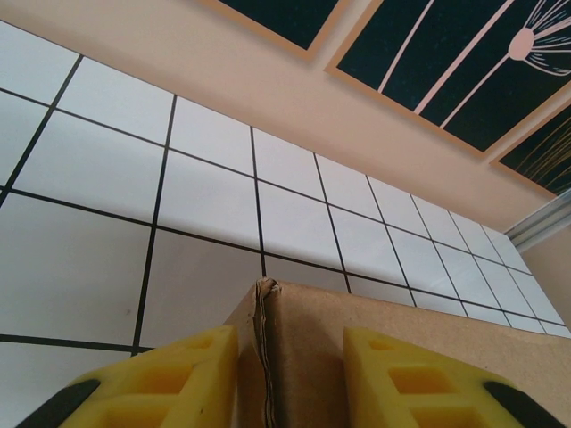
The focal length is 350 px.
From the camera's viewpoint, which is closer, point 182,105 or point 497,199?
point 182,105

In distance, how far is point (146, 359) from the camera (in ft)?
0.238

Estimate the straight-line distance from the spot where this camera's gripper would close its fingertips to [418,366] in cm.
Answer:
3.5

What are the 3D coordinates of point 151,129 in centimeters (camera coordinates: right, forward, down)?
(-13.3, 35.2, -8.6)

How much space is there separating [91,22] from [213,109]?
15.1 cm

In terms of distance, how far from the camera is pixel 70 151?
11.23 inches

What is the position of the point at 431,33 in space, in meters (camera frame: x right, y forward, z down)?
(0.173, 0.409, -0.214)

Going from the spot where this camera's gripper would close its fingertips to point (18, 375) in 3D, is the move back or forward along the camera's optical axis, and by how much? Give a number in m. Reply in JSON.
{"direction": "forward", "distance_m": 0.089}

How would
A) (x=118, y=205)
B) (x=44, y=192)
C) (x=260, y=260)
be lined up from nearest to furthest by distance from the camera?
(x=44, y=192)
(x=118, y=205)
(x=260, y=260)

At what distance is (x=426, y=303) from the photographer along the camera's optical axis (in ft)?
1.375

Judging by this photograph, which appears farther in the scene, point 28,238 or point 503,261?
point 503,261

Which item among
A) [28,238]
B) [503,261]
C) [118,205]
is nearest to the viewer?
[28,238]

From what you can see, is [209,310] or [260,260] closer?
[209,310]

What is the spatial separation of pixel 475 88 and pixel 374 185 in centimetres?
18.7

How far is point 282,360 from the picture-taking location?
0.091 meters

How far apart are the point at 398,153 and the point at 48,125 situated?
45.0 centimetres

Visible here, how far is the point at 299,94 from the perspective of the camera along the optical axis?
17.52 inches

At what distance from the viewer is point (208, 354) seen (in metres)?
0.075

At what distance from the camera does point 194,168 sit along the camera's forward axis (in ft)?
1.156

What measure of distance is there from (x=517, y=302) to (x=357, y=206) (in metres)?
0.323

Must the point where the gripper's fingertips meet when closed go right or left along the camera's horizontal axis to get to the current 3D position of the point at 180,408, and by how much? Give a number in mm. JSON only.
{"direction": "left", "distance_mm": 18}

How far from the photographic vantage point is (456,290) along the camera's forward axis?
476mm

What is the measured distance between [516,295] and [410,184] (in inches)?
9.73

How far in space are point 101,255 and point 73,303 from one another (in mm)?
39

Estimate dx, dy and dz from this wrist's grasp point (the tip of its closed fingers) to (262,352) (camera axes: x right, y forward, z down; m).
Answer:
(-0.007, -0.002, 0.001)

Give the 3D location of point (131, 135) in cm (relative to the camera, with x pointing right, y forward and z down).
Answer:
(-14.4, 33.3, -7.6)

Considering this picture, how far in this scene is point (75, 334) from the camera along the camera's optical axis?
208 mm
